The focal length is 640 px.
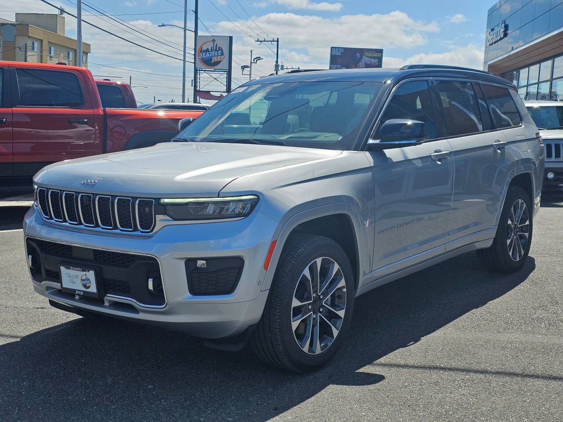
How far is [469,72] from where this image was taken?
5.49m

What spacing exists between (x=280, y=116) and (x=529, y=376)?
91.4 inches

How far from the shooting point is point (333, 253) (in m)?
3.66

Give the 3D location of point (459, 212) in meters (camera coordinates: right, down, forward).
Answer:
(1.36, 0.01, 4.87)

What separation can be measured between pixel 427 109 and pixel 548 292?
197 cm

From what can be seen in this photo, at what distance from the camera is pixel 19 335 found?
418 centimetres

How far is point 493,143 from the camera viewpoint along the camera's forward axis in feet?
17.5

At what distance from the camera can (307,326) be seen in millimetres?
3615

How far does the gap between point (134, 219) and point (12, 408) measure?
110 centimetres

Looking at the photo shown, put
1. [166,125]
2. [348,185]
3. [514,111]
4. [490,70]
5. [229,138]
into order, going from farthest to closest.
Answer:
[490,70] > [166,125] > [514,111] > [229,138] > [348,185]

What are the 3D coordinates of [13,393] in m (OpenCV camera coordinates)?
(-1.39, 0.95, 3.32)

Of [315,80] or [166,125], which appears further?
[166,125]

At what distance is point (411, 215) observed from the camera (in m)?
4.30

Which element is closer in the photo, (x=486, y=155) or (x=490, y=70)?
(x=486, y=155)

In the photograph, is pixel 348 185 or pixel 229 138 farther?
pixel 229 138

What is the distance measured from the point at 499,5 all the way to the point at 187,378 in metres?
34.2

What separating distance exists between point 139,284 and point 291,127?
1.70 meters

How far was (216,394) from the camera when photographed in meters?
3.37

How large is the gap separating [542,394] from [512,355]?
22.4 inches

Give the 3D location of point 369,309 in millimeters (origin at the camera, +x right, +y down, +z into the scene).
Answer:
(674, 755, 4910)

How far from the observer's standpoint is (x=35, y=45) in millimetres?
68125

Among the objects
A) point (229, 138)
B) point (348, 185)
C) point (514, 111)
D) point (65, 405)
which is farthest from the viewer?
point (514, 111)

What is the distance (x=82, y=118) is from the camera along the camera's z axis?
350 inches
